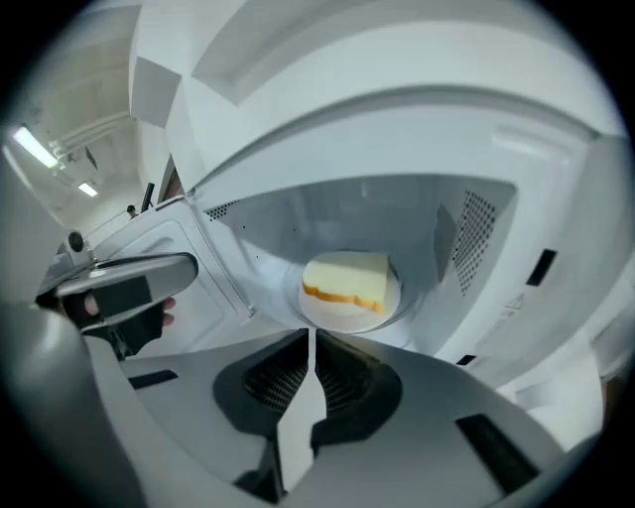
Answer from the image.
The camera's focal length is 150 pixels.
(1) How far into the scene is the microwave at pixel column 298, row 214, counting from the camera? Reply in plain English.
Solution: The camera is 36.4 cm from the microwave at pixel column 298, row 214.
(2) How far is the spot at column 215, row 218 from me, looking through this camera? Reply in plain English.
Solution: Close to 18.6 cm.
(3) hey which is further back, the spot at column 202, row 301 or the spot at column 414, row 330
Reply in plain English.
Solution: Probably the spot at column 202, row 301.
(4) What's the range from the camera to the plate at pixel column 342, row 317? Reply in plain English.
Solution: It's roughly 20.7 cm from the lens.
